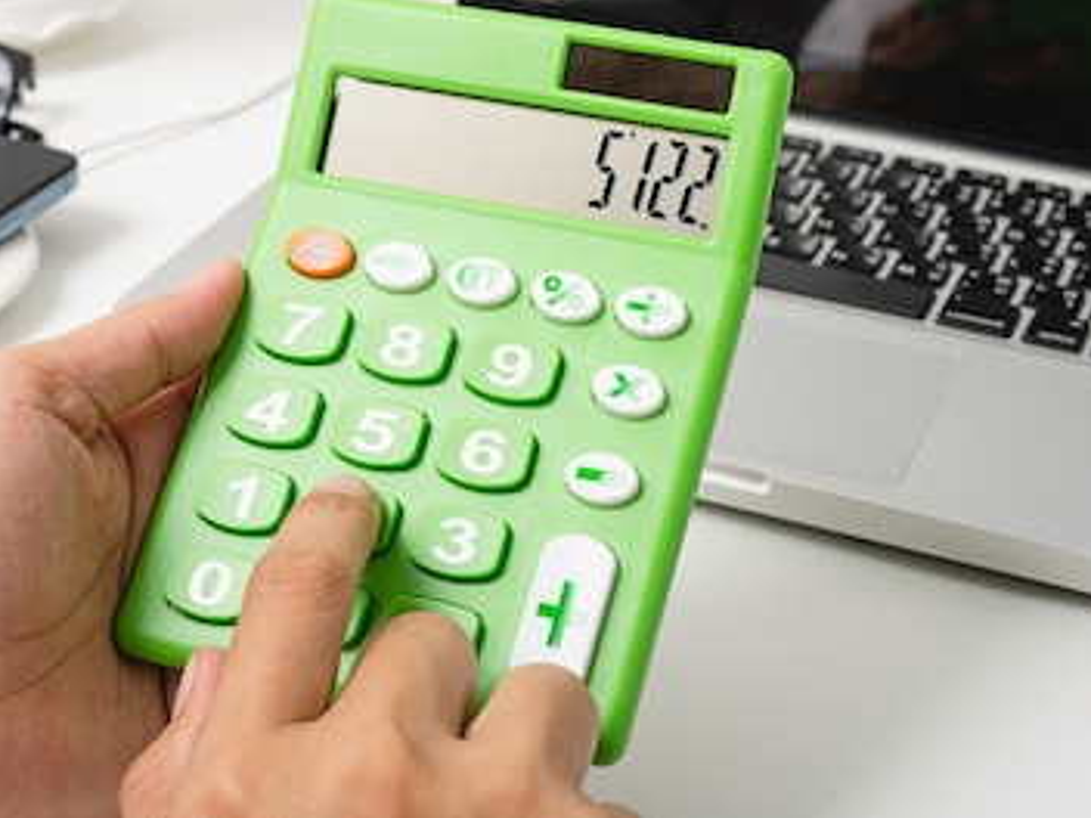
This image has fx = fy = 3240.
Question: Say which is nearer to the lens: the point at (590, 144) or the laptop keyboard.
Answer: point at (590, 144)

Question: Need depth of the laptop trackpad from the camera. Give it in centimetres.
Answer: 91.3

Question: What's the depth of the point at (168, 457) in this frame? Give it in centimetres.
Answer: 84.3

